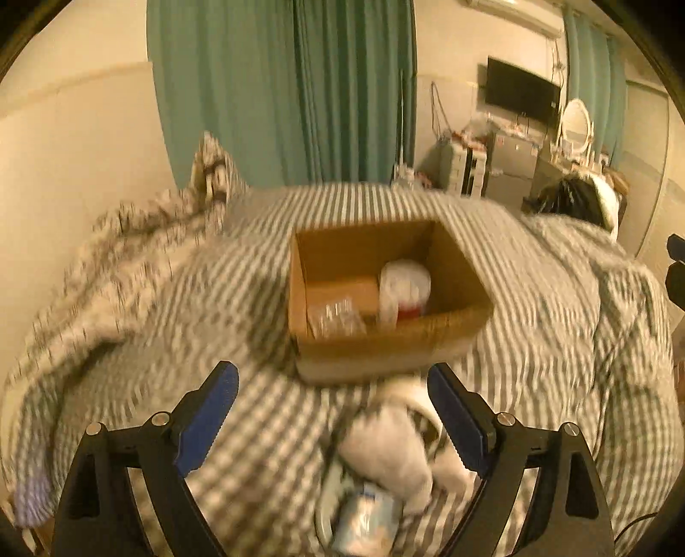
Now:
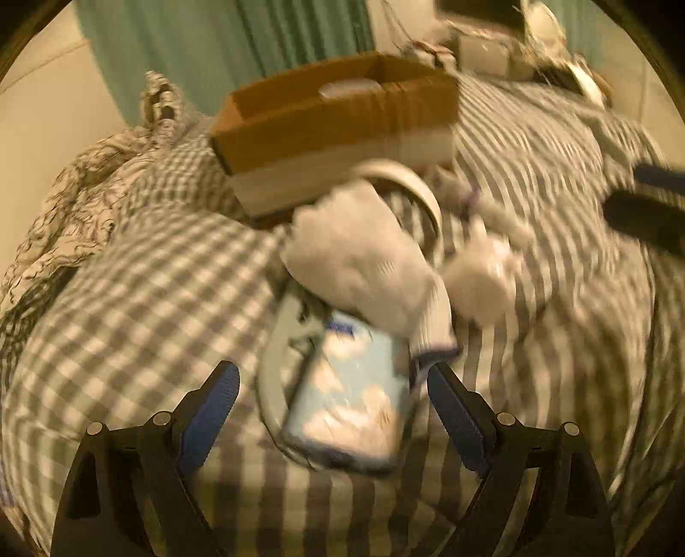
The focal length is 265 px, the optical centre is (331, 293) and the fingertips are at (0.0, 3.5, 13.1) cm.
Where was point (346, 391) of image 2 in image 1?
[367, 529]
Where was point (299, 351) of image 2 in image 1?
[337, 497]
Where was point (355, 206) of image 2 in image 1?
[392, 427]
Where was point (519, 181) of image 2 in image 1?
[513, 373]
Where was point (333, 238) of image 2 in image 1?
[373, 448]
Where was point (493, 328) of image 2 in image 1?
[455, 494]
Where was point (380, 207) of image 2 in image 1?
[407, 429]
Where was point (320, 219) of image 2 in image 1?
[367, 432]
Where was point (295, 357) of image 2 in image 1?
[335, 502]
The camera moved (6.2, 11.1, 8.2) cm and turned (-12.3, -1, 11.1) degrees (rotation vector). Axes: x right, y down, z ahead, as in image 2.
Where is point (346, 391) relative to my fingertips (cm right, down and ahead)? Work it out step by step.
Same point in image 1: (367, 529)
Lens distortion: too large to triangulate
Depth by eye ≈ 11.4 cm
Right of the camera ≈ 0.7 cm
Down from the camera ≈ 4.4 cm
From the fingertips = (right, down, depth) - fingertips = (0.7, 4.4, 11.4) - (0.0, 3.5, 13.1) = (0.7, 0.9, -1.7) cm
Between the fingers? yes
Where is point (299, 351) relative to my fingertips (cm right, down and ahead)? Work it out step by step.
Same point in image 1: (337, 497)
Lens distortion: too large to triangulate
Depth by eye ≈ 14.7 cm
Right of the camera = (x - centre x) · depth / focal length = (299 - 331) · 14.7 / 265 = -1.8 cm
Down from the camera = (y - centre y) · depth / focal length = (351 - 293) · 14.7 / 265 = 3.2 cm
From the fingertips = (right, down, depth) - fingertips = (-1.8, 3.2, 14.7) - (0.0, 3.5, 13.1) = (-1.8, -0.3, 1.6) cm
Between the fingers? no
